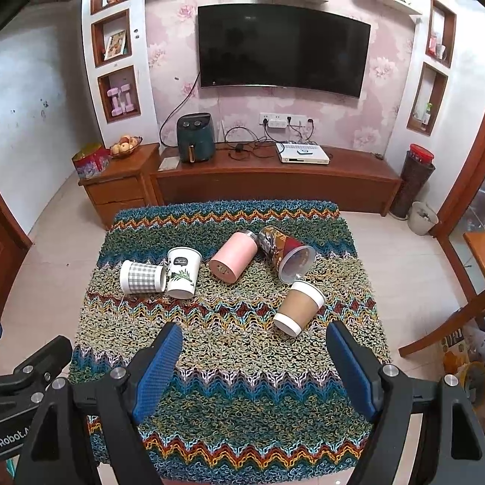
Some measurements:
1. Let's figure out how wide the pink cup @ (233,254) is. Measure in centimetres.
About 6.4 cm
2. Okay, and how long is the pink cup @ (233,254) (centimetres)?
About 11.9 cm
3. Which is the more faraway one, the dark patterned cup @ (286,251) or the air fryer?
The air fryer
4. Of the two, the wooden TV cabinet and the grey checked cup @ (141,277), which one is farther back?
The wooden TV cabinet
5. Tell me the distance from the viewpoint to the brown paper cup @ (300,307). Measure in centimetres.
About 38.1 cm
